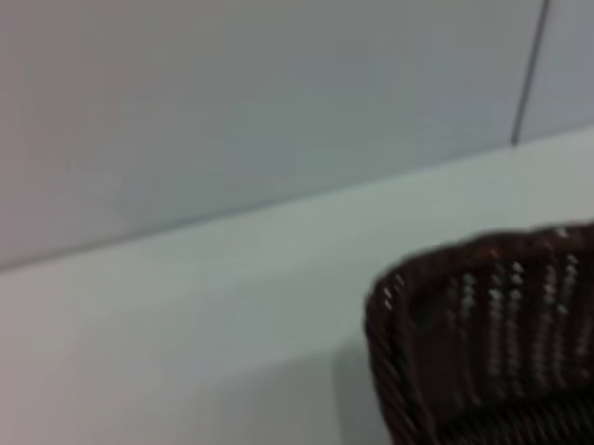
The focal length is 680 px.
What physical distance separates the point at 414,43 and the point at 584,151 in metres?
0.214

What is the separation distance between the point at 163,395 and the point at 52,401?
0.262ft

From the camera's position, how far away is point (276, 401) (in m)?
0.474

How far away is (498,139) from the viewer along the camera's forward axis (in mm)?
632

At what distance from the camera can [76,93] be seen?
48.4 centimetres

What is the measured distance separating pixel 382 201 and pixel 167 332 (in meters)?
0.221

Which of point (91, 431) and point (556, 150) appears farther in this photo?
point (556, 150)

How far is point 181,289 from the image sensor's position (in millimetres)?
553

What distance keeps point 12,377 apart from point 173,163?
0.201 m

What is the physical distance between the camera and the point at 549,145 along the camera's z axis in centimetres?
64.4

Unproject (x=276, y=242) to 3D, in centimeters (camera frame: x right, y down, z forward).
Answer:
(-1.7, 1.7, 58.3)

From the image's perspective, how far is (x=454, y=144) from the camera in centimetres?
62.1

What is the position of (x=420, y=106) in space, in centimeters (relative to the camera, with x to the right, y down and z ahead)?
(10.4, -9.8, 57.9)

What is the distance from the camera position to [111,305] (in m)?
0.545

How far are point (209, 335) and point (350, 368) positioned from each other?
0.362ft

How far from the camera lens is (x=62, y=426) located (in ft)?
1.544

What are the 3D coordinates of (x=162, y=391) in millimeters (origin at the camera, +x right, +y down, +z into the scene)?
(-96, 121, 486)

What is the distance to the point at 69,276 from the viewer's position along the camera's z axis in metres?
0.569

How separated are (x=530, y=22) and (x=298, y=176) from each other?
0.735 feet
